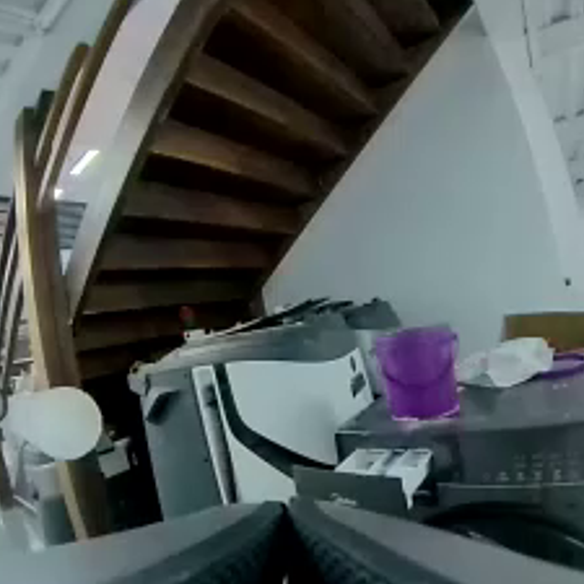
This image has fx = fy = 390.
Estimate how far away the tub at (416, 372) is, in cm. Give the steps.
Actual size ≈ 14.6 cm
Opposite edges: (380, 372), (455, 372)
Size in pixels = 455 − 380 = 75 px
Distance = focal length × actual size ÷ size in pixels = 390 × 14.6 ÷ 75 = 75.9 cm
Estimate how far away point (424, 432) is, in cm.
66.1
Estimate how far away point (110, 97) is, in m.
1.39
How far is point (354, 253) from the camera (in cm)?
220.8
